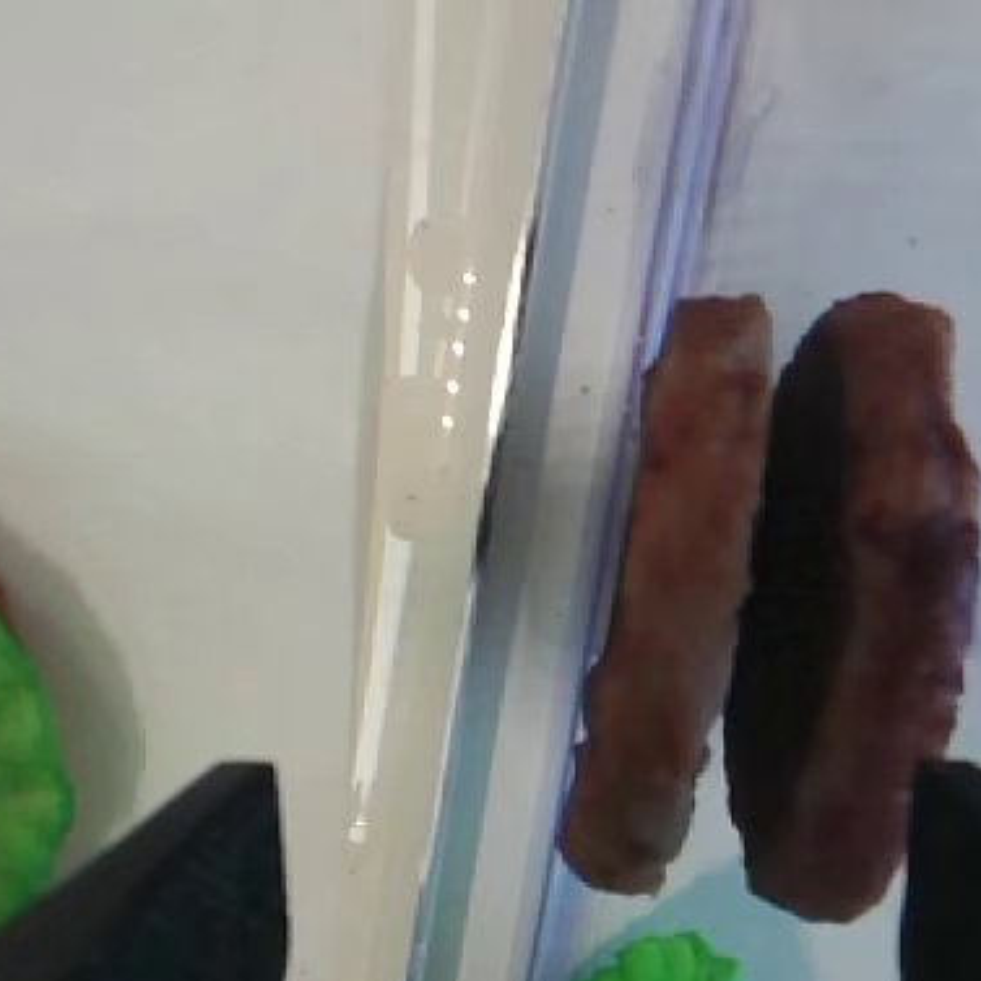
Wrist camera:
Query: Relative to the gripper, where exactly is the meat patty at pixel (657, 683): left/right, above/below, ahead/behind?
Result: 0.8cm to the right / 0.3cm up / 3.0cm forward
